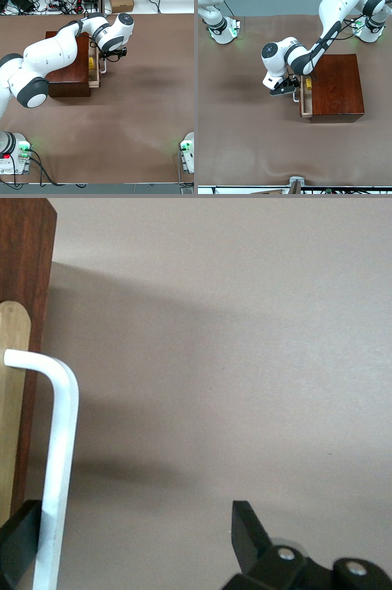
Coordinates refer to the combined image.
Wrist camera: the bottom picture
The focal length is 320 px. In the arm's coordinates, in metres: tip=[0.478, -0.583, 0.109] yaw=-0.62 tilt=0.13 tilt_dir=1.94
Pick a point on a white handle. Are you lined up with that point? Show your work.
White handle: pixel (56, 467)
Spot straight below the gripper: (162, 464)
Gap right in the picture ~ -0.030 m
Gap up in the picture ~ 0.032 m
Picture right, in the arm's axes = (cos(yaw), sin(yaw)) = (cos(-0.62), sin(-0.62)) = (0.814, -0.581)
Picture up, in the arm's axes = (-sin(yaw), cos(yaw)) = (0.581, 0.814)
Move = gap right * picture right + gap up * picture up = -0.030 * (0.814, -0.581) + 0.032 * (0.581, 0.814) = (-0.006, 0.043) m
Goal = tip + move = (0.478, -0.583) + (-0.006, 0.043) = (0.472, -0.540) m
Distance to move = sqrt((-0.006)**2 + 0.043**2) = 0.043 m
Lined up (within 0.02 m)? 0.043 >= 0.02, so no
